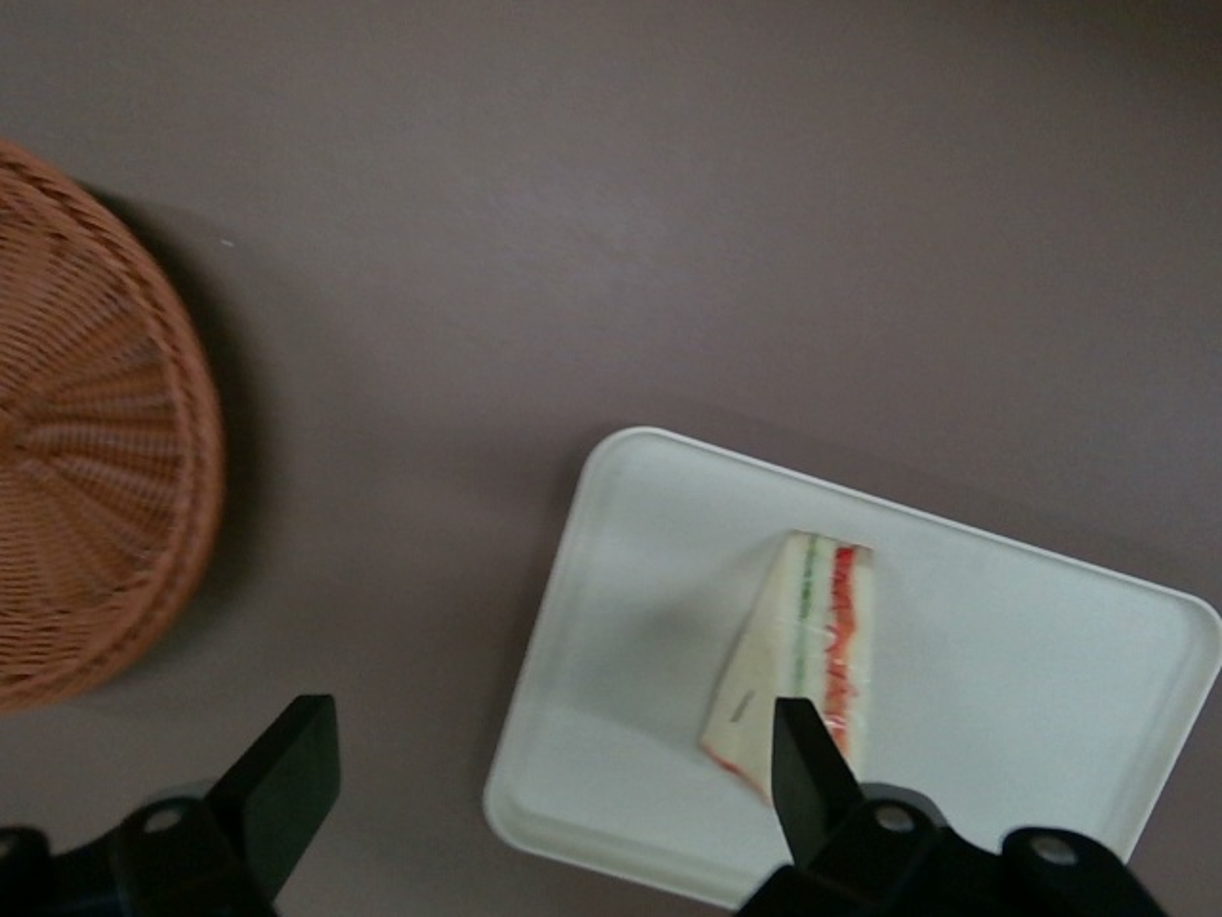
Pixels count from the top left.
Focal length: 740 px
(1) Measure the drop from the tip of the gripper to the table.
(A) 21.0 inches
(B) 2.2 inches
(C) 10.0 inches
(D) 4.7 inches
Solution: C
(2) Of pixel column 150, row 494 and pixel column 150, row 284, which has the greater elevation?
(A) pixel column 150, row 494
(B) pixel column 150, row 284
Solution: B
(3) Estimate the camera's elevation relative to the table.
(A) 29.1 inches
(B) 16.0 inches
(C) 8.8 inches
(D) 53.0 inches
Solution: B
